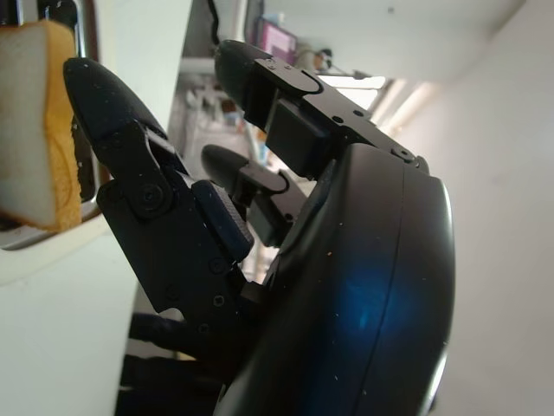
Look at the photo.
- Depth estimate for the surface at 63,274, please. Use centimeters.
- 34.2 cm.
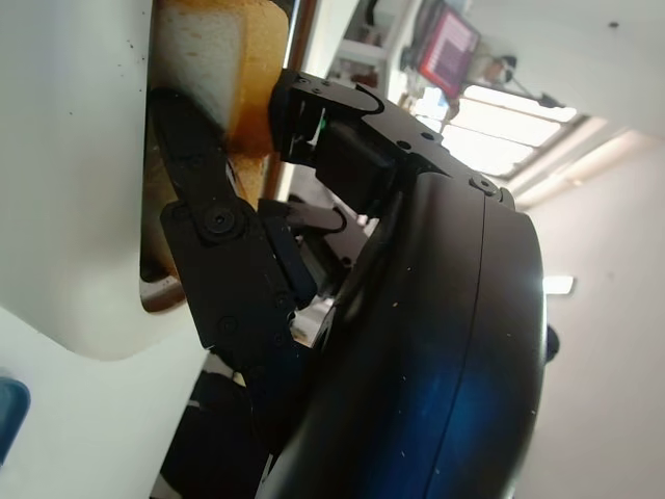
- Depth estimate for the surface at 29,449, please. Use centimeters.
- 26.1 cm.
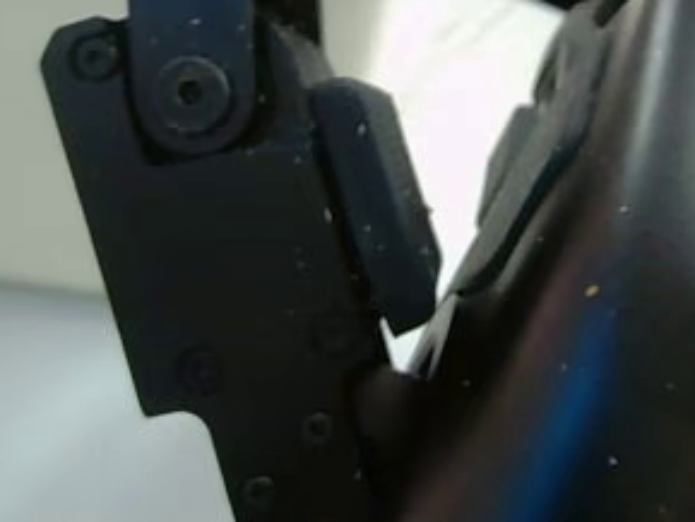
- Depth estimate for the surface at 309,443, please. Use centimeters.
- 7.7 cm.
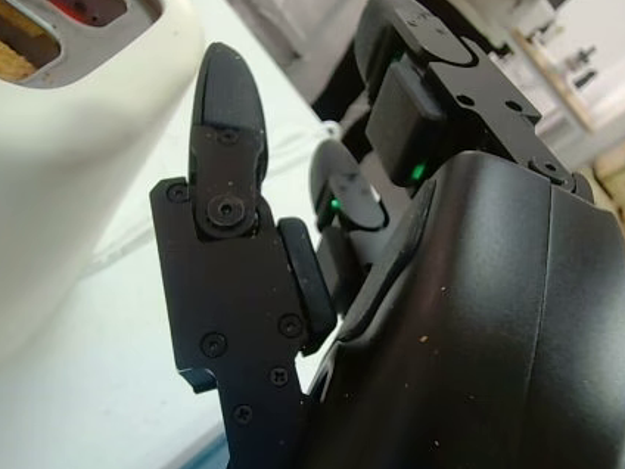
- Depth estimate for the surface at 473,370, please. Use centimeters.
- 5.3 cm.
